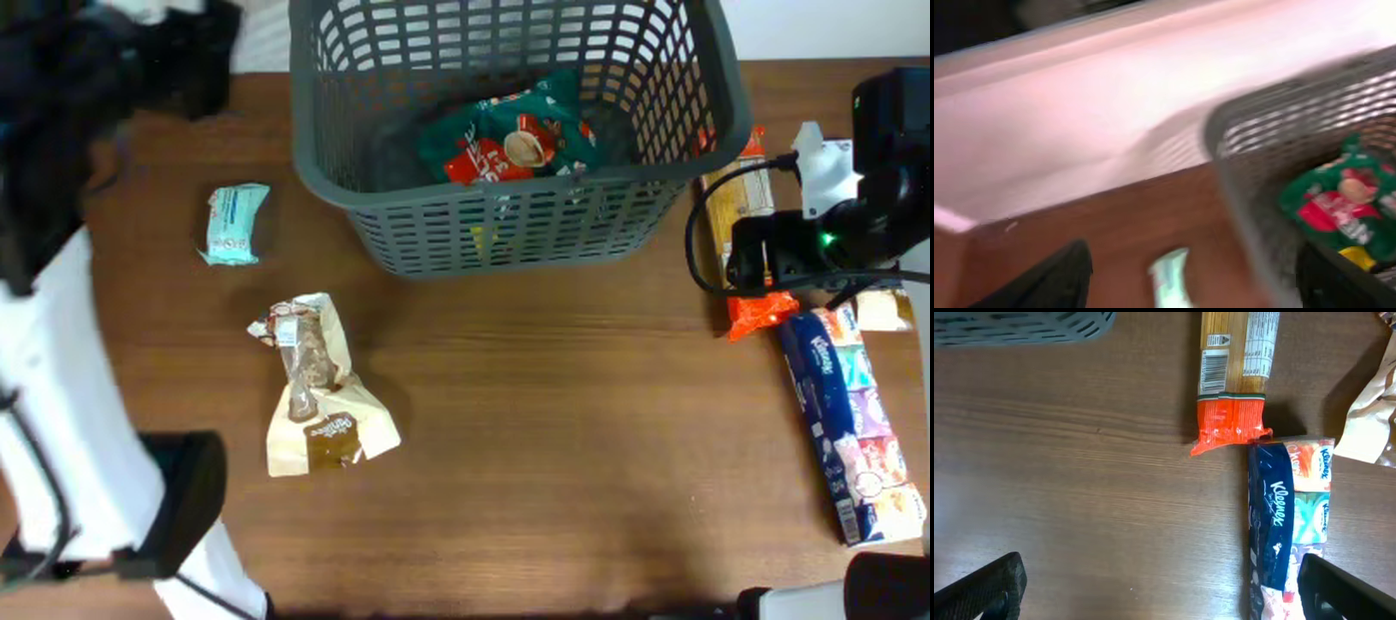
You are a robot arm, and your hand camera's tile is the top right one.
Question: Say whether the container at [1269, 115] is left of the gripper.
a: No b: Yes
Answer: a

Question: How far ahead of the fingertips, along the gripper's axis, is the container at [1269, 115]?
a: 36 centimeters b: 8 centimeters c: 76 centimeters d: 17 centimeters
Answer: a

